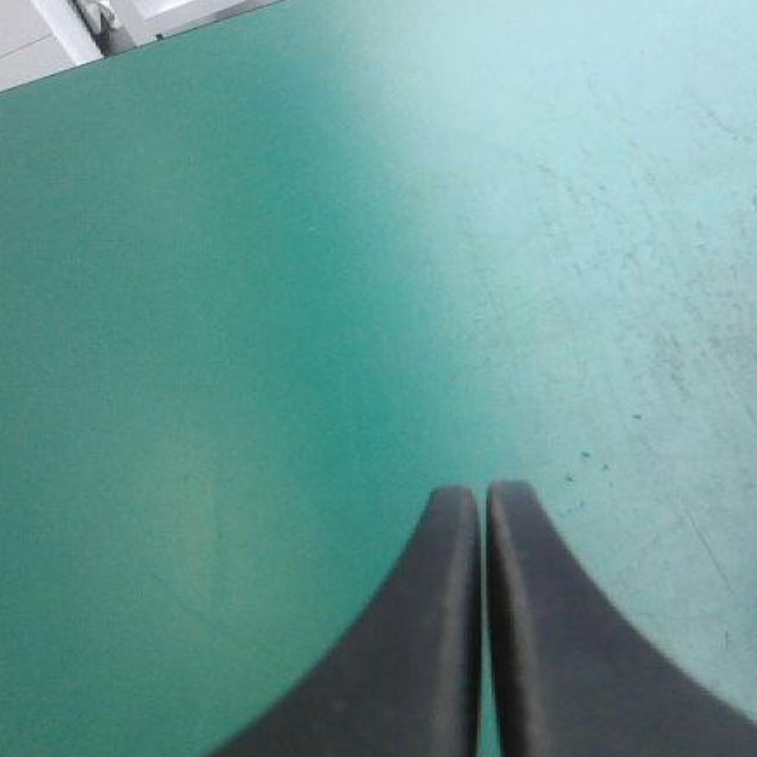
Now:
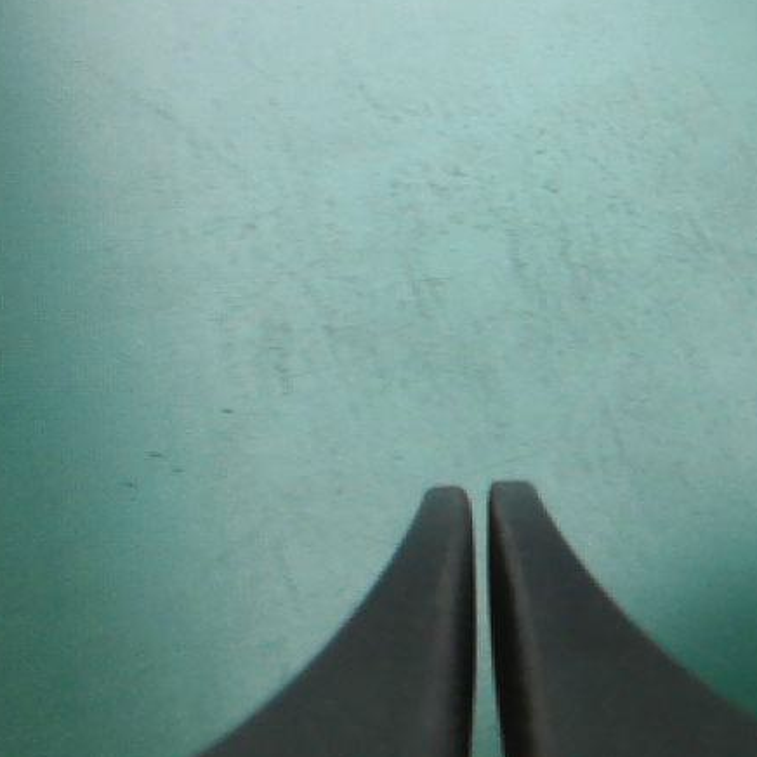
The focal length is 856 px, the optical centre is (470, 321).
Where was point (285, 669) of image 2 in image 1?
[726, 638]
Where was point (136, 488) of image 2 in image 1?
[575, 484]
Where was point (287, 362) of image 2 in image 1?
[682, 372]
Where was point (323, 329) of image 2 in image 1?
[710, 340]
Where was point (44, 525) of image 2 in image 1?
hidden
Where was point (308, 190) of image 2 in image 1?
[676, 217]
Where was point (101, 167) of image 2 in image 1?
[503, 221]
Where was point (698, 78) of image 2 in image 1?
out of view
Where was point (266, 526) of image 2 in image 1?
[688, 516]
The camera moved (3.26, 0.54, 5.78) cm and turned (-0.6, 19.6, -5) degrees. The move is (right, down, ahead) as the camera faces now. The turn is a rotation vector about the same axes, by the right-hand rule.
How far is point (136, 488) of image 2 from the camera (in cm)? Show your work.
In image 1: (575, 484)
Lens distortion: small
Corrected for the turn = (575, 484) rotated by (0.6, -19.6, 5) degrees = (264, 473)
Disparity in x = 264 - 136 = 128 px
Pixels from centre = 264 - 470 = -206 px
Depth = (focal length * move right - pixels from centre * move ahead) / disparity = (856 * 3.26 - (-206) * 5.78) / 128 = (2790.56 - (-1190.68)) / 128 = 3981.24 / 128 = 31.1 cm
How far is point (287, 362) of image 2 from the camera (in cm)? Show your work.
In image 1: (682, 372)
Lens distortion: small
Corrected for the turn = (682, 372) rotated by (0.6, -19.6, 5) degrees = (380, 367)
Disparity in x = 380 - 287 = 93 px
Pixels from centre = 380 - 470 = -90 px
Depth = (focal length * move right - pixels from centre * move ahead) / disparity = (856 * 3.26 - (-90) * 5.78) / 93 = (2790.56 - (-520.2)) / 93 = 3310.76 / 93 = 35.6 cm
